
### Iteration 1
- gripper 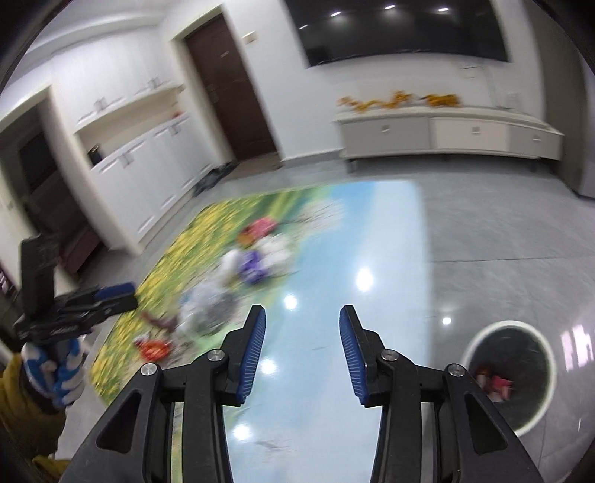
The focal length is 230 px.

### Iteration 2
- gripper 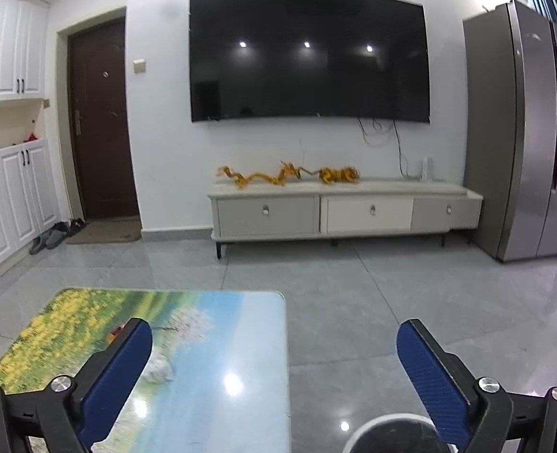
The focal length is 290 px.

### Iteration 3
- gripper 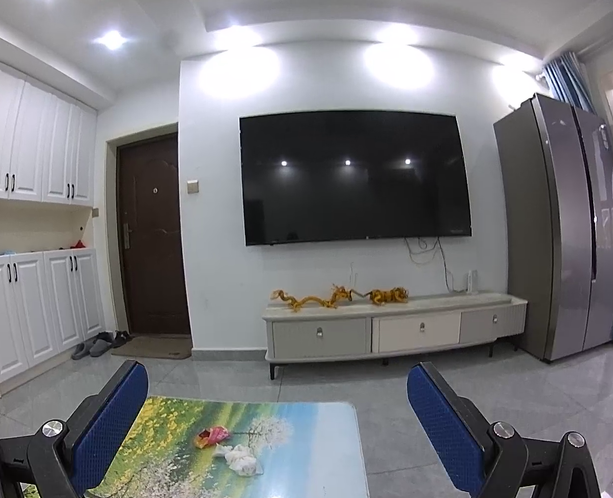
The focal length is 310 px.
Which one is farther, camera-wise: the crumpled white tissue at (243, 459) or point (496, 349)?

point (496, 349)

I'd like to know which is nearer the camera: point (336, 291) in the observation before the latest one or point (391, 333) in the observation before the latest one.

point (391, 333) in the observation before the latest one

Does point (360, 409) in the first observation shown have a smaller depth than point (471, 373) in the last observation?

Yep.

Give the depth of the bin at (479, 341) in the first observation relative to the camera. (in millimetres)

317

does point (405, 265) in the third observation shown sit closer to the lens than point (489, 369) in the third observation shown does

Nope.

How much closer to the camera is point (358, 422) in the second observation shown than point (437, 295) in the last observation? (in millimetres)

1312

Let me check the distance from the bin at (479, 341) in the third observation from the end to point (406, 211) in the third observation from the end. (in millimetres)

293

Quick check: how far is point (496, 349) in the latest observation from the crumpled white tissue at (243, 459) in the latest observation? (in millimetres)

2110

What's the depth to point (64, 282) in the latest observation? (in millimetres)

2000

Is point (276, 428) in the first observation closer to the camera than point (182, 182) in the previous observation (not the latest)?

Yep.

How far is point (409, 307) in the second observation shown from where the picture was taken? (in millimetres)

1260

